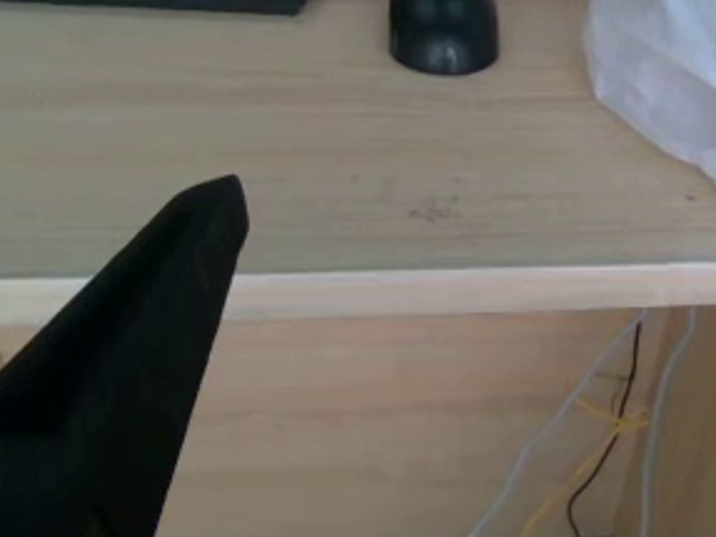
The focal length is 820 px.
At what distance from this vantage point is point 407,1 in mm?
369

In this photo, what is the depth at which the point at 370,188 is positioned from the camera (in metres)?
0.292

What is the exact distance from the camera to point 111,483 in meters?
0.091

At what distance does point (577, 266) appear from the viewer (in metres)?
0.253

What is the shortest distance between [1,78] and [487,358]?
0.675 metres

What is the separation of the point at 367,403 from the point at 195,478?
25.5 cm

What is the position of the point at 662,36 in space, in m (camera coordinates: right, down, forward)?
(0.116, -0.089, 0.293)

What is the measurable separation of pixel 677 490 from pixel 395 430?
0.347 m

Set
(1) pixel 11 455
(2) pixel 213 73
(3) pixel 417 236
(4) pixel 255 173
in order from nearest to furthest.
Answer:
(1) pixel 11 455
(3) pixel 417 236
(4) pixel 255 173
(2) pixel 213 73

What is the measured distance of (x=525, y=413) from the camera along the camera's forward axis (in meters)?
1.002

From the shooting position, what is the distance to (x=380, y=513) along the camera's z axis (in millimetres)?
1144

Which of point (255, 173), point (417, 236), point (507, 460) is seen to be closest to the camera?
point (417, 236)

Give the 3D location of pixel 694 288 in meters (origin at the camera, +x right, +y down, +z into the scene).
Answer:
(0.111, 0.007, 0.255)

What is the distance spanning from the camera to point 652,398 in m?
0.916

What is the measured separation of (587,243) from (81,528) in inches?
8.14

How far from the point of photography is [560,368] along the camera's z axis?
94.6 cm

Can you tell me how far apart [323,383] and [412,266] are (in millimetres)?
729

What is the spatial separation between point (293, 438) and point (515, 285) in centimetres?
81.6

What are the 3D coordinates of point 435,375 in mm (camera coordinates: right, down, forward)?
(94, 127, 961)

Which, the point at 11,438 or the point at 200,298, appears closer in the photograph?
the point at 11,438

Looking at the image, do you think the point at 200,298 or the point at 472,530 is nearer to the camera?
the point at 200,298

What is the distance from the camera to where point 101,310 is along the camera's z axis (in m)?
0.101

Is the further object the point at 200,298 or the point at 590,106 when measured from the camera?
the point at 590,106
